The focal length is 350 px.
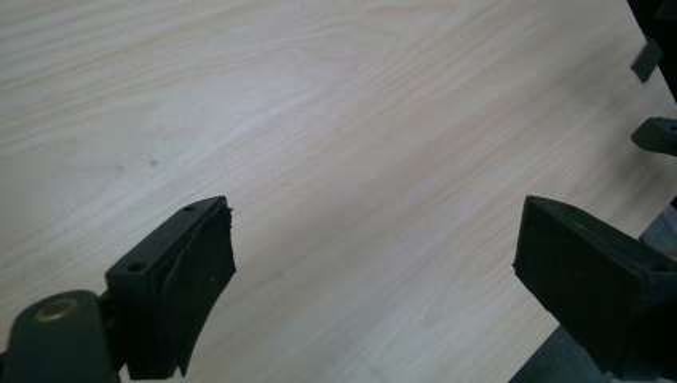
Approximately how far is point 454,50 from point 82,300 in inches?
9.98

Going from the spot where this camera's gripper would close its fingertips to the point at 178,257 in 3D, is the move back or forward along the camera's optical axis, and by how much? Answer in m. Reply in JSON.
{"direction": "back", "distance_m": 0.043}

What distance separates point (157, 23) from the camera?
0.180 meters

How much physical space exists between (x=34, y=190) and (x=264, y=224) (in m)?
0.105

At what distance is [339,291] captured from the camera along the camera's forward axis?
0.200 m

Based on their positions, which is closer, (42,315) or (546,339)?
(42,315)

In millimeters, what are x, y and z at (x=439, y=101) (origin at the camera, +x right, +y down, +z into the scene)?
(69, -62, 237)

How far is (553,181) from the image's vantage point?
26.7 centimetres

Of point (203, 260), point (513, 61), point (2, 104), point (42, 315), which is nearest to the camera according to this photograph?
point (42, 315)

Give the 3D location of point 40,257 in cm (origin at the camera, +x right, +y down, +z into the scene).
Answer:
(-13.4, 3.0, 15.5)

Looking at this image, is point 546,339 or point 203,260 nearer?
point 203,260

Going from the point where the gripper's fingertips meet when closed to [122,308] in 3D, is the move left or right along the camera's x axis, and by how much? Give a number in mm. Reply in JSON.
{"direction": "left", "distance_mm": 50}

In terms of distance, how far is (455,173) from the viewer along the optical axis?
23.6cm

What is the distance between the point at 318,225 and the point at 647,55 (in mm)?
347

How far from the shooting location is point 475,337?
228 millimetres

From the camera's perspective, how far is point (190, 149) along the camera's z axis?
7.09 inches

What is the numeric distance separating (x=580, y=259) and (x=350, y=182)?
0.143 meters

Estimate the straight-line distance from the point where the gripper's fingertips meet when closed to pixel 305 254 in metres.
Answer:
0.091

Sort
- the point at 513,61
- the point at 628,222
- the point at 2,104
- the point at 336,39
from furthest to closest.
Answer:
the point at 628,222 > the point at 513,61 > the point at 336,39 > the point at 2,104

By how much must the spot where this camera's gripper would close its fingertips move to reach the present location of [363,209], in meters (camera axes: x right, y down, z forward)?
(0.005, 0.003, 0.096)

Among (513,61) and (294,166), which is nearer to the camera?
(294,166)

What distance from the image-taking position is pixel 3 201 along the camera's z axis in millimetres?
152

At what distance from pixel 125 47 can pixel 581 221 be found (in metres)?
0.205

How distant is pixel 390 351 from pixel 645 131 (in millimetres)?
199

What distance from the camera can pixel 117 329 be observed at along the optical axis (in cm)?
6.5

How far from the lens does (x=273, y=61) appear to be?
0.654 feet

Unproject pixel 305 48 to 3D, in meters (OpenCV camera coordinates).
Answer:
(-0.020, -0.086, 0.207)
